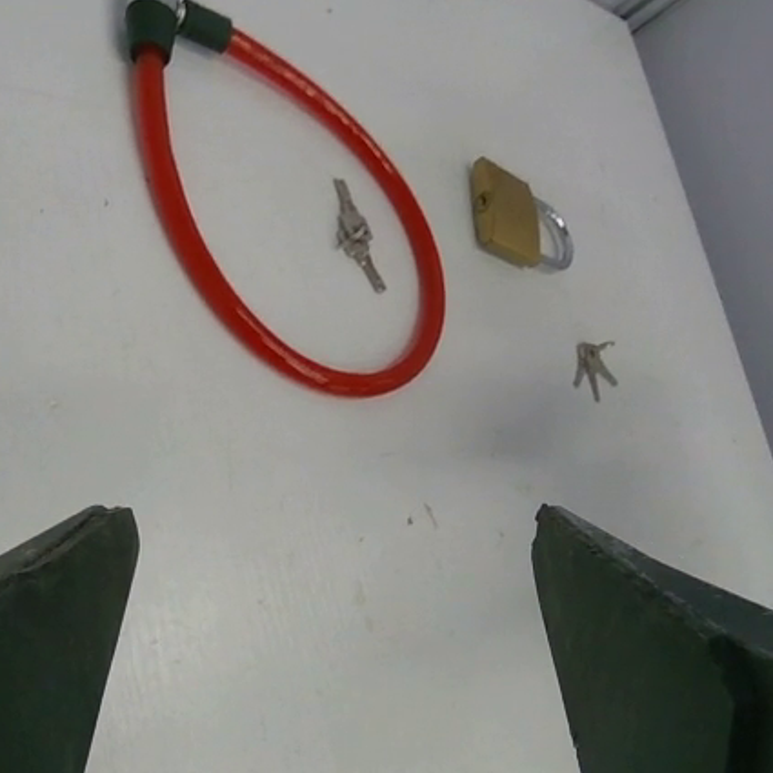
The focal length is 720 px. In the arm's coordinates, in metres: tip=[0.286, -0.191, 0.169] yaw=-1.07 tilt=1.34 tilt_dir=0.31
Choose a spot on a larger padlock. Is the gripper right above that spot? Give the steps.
Larger padlock: pixel (508, 213)
Spot straight below the gripper: (79, 607)
Gap right in the picture ≈ 0.239 m
Gap up in the picture ≈ 0.282 m
Picture right, in the arm's axes = (cos(yaw), sin(yaw)) = (cos(-1.07), sin(-1.07)) = (0.480, -0.877)
Picture up, in the arm's axes = (-sin(yaw), cos(yaw)) = (0.877, 0.480)
Move = gap right × picture right + gap up × picture up = 0.239 × (0.480, -0.877) + 0.282 × (0.877, 0.480) = (0.362, -0.074) m
Target = tip + move = (0.286, -0.191) + (0.362, -0.074) = (0.648, -0.265) m
Length of the move = √(0.362² + (-0.074)²) = 0.369 m
Lined up (within 0.02 m)? 0.369 ≥ 0.02, so no
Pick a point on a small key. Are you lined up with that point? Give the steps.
Small key: pixel (590, 364)
Spot straight below the gripper: (79, 607)
Gap right in the picture ≈ 0.342 m
Gap up in the picture ≈ 0.211 m
Picture right, in the arm's axes = (cos(yaw), sin(yaw)) = (cos(-1.07), sin(-1.07)) = (0.480, -0.877)
Picture up, in the arm's axes = (-sin(yaw), cos(yaw)) = (0.877, 0.480)
Move = gap right × picture right + gap up × picture up = 0.342 × (0.480, -0.877) + 0.211 × (0.877, 0.480) = (0.349, -0.199) m
Target = tip + move = (0.286, -0.191) + (0.349, -0.199) = (0.635, -0.390) m
Length of the move = √(0.349² + (-0.199)²) = 0.402 m
Lined up (within 0.02 m)? 0.402 ≥ 0.02, so no
